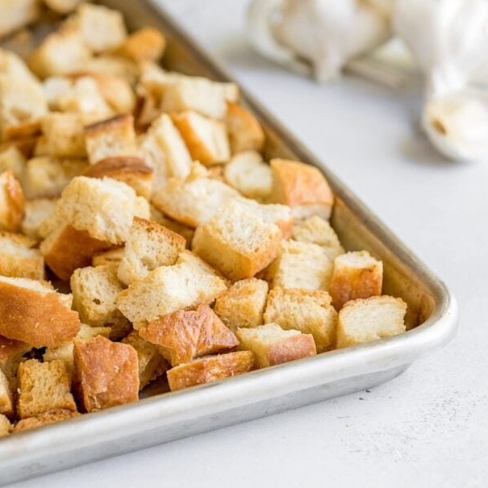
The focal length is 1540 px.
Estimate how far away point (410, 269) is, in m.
0.456
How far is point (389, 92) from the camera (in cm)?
60.0
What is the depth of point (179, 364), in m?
0.433
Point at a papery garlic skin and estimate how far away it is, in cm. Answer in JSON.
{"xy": [329, 20], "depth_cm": 58.4}
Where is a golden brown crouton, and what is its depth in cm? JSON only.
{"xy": [26, 310], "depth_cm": 43.9}
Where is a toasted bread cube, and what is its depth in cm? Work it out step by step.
Location: (169, 290)
Edges: (119, 309), (215, 274)
Apparent size = √((215 - 119)² + (309 - 274)²) = 102 px
Physical size ≈ 3.0 cm
Depth = focal length × physical size / apparent size = 1540 × 3.0 / 102 = 45.3 cm
